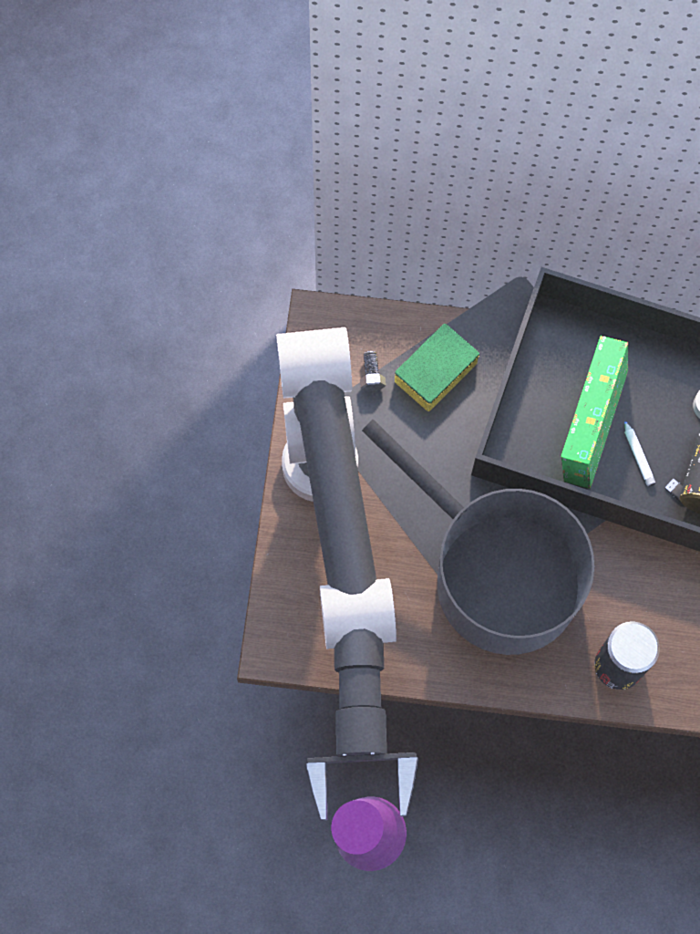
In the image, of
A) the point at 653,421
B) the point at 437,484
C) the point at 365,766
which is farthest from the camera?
the point at 365,766

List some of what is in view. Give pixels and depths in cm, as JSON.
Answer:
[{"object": "cup", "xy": [369, 833], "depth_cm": 192.4}, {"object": "bolt", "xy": [372, 374], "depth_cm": 230.1}]

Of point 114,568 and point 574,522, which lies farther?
point 114,568

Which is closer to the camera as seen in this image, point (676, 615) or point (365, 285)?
point (676, 615)

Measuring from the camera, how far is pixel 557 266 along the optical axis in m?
2.905

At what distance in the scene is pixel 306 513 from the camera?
7.442ft

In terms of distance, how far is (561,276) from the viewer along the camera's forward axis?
7.556 ft

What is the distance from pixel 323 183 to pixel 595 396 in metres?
0.723

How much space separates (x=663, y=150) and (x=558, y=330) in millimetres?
361

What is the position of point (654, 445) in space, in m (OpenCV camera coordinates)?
(0.426, -0.030, 2.301)

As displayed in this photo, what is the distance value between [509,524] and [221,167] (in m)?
1.302

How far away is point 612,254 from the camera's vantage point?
9.297 feet

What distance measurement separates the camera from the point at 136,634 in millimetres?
2968

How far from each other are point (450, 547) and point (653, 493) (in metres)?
0.293

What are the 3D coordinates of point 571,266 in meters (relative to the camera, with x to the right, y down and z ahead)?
(0.389, -0.352, 2.898)

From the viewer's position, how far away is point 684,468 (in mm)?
2291

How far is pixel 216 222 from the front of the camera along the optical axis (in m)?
3.231

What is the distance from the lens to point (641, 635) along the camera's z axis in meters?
2.094
